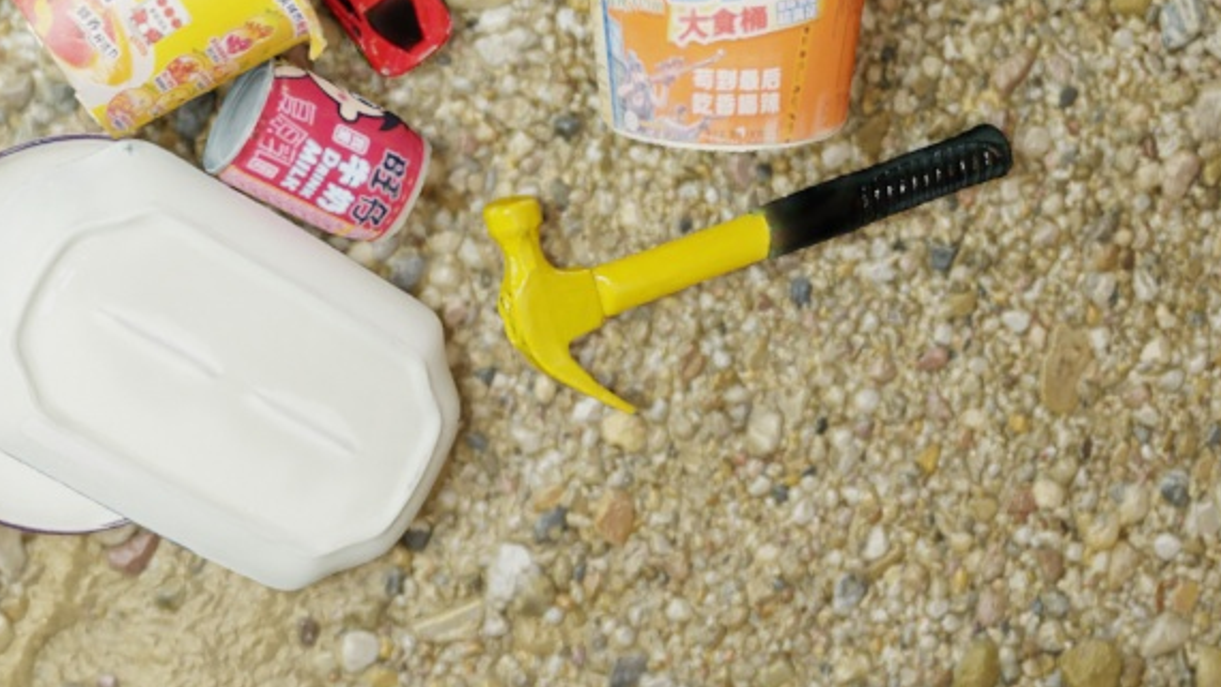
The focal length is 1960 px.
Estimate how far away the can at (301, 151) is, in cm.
95.3
